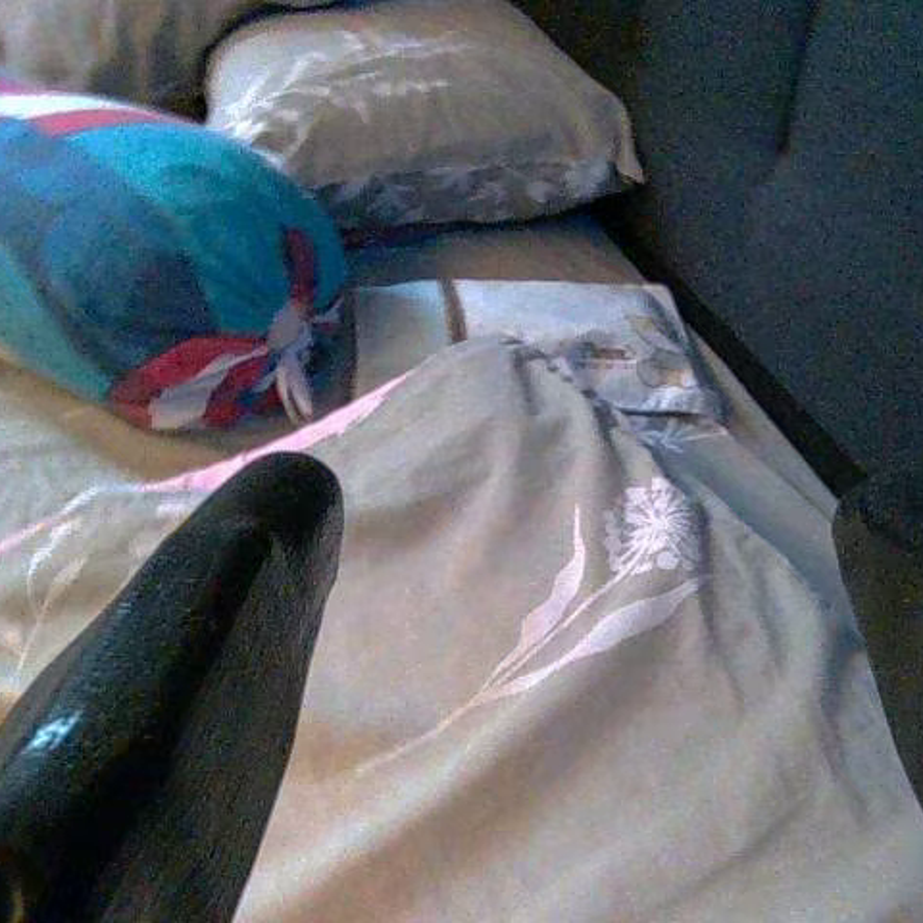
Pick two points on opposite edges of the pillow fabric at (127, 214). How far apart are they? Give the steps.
Actual span ≈ 20.1 cm
Endpoints: (79, 393), (156, 111)
Apparent span = √((156 - 79)² + (393 - 111)²) = 292 px
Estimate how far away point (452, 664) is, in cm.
32.3
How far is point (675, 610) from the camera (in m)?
0.328
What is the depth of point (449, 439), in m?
0.406
